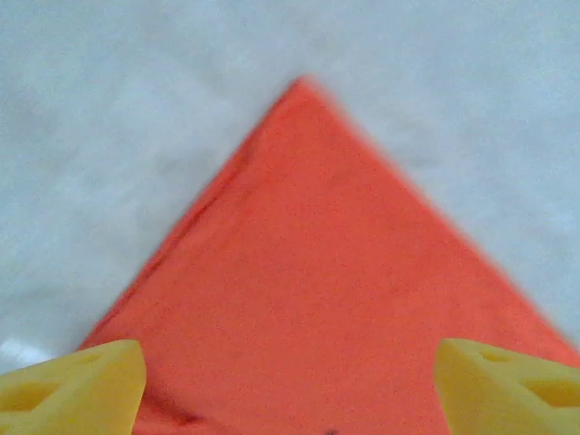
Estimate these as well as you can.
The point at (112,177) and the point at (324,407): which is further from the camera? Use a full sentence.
Comparing the point at (324,407) and the point at (112,177), the more distant object is the point at (324,407).
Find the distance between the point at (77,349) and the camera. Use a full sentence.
From the lens, the point at (77,349) is about 20.0 centimetres away.
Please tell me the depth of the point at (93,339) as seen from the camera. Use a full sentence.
Along the camera's viewing axis, the point at (93,339) is 20.1 centimetres out.
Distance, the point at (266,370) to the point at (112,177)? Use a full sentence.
A straight line from the point at (266,370) to the point at (112,177) would be 14.8 centimetres long.
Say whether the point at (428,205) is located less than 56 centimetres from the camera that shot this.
yes
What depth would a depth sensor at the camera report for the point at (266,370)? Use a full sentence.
The point at (266,370) has a depth from the camera of 23.1 centimetres.
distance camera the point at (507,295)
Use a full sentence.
In camera coordinates, the point at (507,295) has a depth of 27.4 centimetres.
